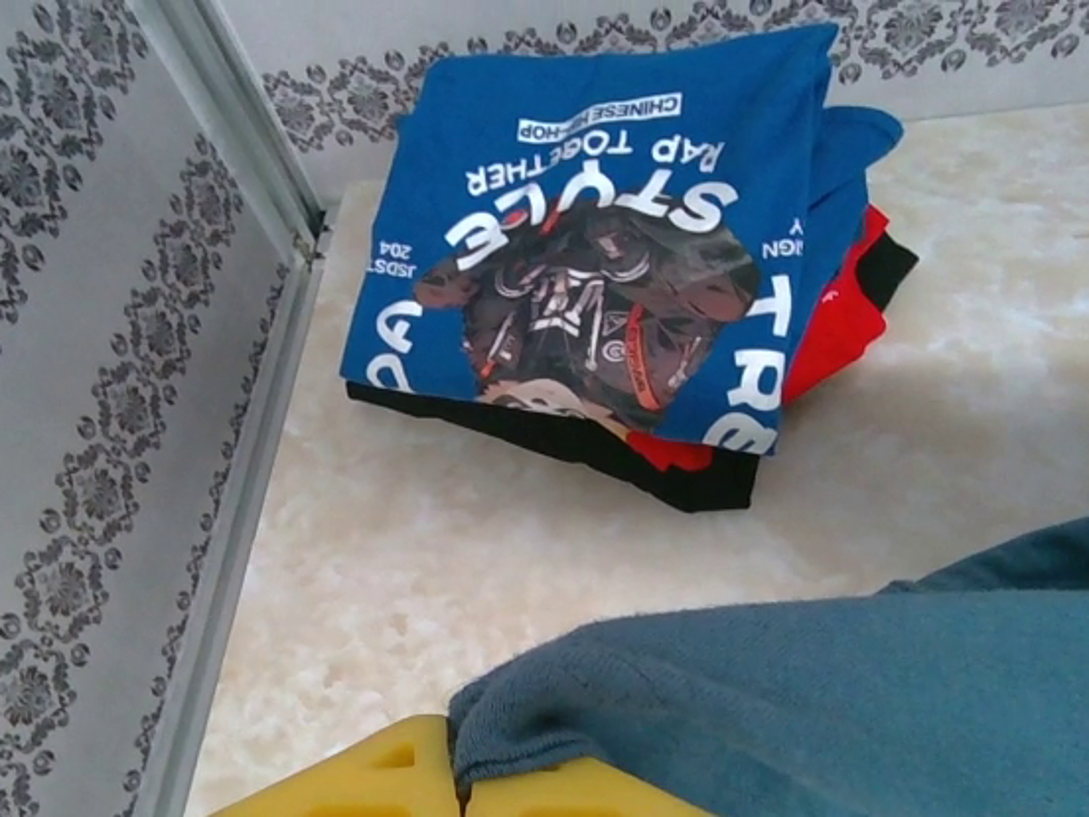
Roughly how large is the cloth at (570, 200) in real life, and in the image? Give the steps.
Actual size ≈ 23.8 cm
Opposite edges: (394, 169), (845, 249)
Apparent size = √((845 - 394)² + (249 - 169)²) = 458 px
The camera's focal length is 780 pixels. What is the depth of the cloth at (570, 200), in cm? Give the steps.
Distance = focal length · actual size / apparent size = 780 · 23.8 / 458 = 40.5 cm
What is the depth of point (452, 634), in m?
0.44
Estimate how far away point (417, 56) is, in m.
0.53
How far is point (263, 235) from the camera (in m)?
0.64
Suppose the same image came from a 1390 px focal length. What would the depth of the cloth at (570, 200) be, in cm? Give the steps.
Distance = focal length · actual size / apparent size = 1390 · 23.8 / 458 = 72.2 cm
